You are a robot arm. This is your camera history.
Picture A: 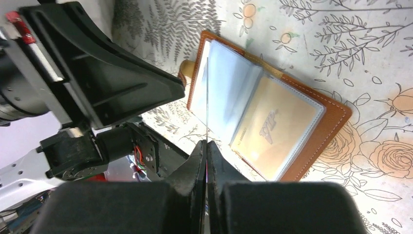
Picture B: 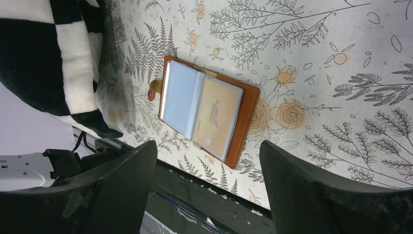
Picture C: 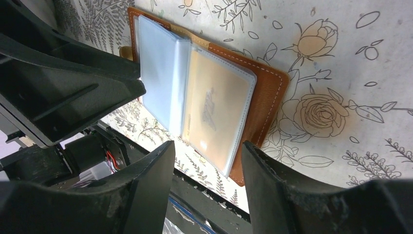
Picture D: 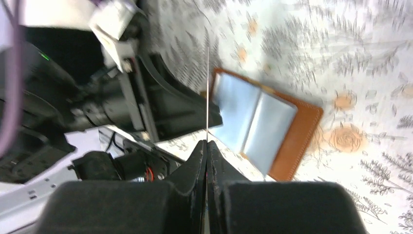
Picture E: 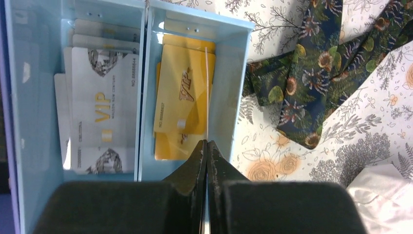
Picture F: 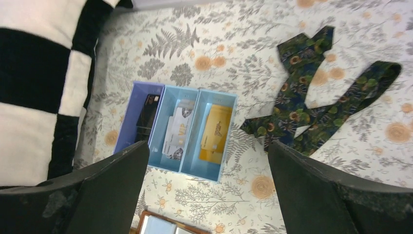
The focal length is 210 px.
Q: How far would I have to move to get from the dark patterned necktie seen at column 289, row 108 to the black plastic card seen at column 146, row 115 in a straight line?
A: around 311 millimetres
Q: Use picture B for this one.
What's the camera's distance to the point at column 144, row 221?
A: around 451 millimetres
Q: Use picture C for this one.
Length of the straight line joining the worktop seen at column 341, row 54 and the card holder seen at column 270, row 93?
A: around 41 millimetres
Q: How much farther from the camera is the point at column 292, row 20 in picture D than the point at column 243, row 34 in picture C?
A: 98 millimetres
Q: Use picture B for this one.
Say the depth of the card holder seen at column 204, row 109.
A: around 269 millimetres
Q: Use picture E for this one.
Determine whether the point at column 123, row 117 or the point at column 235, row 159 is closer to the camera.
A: the point at column 123, row 117
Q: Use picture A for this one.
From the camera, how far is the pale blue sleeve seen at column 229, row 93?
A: around 212 millimetres
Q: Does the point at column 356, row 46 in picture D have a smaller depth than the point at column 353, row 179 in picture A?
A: no
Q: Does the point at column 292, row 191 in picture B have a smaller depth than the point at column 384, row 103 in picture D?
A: yes
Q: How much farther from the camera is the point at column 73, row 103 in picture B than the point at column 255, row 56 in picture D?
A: 63 millimetres
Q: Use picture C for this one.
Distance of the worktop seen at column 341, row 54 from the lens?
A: around 97 millimetres
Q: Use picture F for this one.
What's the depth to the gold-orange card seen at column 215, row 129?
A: around 457 millimetres
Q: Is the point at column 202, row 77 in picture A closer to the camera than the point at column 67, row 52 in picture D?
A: yes
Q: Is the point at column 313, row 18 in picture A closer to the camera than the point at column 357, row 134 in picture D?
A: yes
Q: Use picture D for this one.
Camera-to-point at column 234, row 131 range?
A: around 295 millimetres
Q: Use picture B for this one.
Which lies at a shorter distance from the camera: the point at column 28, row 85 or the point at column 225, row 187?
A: the point at column 225, row 187
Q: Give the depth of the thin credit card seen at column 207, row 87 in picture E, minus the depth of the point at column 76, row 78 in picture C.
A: 68 millimetres
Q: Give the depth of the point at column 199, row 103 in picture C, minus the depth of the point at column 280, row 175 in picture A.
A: -26 millimetres
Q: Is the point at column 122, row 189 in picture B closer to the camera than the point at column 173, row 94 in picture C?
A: yes
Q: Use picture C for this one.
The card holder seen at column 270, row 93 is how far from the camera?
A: around 127 millimetres
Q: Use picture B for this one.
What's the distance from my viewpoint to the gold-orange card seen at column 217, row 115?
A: around 257 millimetres
